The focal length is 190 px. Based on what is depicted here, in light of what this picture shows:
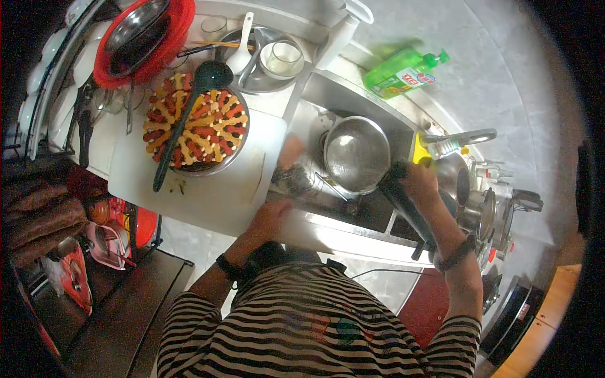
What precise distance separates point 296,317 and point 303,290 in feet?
0.212

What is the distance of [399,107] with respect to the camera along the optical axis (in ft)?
1.740

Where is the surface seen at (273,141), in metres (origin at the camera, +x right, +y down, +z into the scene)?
(-0.056, -0.120, 0.467)

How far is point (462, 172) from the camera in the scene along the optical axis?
1.693 ft

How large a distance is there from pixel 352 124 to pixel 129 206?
1069 millimetres

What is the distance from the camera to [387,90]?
45.3 cm

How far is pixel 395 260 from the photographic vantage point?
59.7cm

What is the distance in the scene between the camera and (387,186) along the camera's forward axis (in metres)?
0.483

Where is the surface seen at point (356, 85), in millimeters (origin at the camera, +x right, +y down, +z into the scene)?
(180, -311, 497)

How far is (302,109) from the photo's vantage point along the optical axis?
644 mm

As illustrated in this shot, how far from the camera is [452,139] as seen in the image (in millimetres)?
303

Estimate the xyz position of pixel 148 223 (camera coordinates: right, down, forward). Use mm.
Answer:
(-904, 206, 916)

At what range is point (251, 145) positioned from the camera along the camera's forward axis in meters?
0.466

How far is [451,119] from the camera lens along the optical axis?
51.5cm

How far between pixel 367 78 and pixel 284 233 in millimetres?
494
